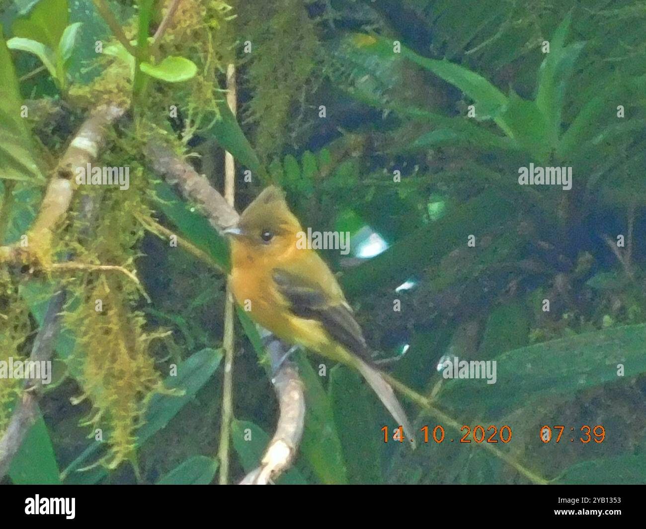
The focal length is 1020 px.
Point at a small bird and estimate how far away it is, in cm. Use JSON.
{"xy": [297, 292], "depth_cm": 44.3}
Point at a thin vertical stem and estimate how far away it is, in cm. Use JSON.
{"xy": [227, 307], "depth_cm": 44.9}
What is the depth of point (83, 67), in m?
0.422
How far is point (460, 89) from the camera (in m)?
0.440
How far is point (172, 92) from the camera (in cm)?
43.0
